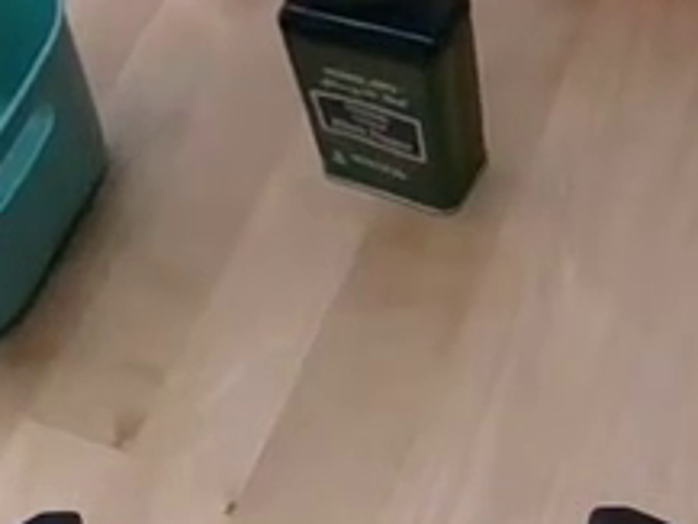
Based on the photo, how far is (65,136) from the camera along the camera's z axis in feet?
1.291

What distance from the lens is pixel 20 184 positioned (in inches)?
14.56

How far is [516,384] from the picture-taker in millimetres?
350

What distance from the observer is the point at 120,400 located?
14.72 inches

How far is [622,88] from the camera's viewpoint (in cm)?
41.0

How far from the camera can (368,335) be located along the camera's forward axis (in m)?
0.371

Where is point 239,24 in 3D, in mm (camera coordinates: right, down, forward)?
(-50, -104, 470)

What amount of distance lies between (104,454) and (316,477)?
0.259ft

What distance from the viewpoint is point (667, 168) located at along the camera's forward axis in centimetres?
38.7

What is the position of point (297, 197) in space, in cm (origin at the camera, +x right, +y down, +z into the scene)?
(-2.1, -2.4, 41.1)

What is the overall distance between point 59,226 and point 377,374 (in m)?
0.141

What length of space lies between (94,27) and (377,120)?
188 mm

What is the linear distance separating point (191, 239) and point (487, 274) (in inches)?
4.56

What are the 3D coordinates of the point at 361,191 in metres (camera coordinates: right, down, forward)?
(0.003, -0.026, 0.407)

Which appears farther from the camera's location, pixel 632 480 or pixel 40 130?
pixel 40 130

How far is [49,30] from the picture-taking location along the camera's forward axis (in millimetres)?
403

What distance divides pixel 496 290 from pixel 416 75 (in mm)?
81

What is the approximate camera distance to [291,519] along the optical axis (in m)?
0.337

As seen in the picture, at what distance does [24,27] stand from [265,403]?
18.3 centimetres
